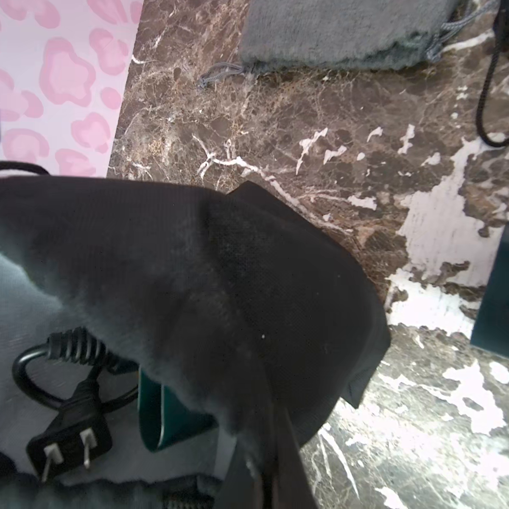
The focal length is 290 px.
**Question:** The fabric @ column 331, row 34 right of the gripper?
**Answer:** yes

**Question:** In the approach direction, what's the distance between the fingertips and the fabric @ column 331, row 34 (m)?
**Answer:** 0.224 m from the fingertips.

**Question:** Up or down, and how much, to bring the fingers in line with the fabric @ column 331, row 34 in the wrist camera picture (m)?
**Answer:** Approximately 0.135 m up.

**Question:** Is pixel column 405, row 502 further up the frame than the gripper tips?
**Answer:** No.

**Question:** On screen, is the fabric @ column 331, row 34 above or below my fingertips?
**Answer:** The fabric @ column 331, row 34 appears above the fingertips in the 2D image.

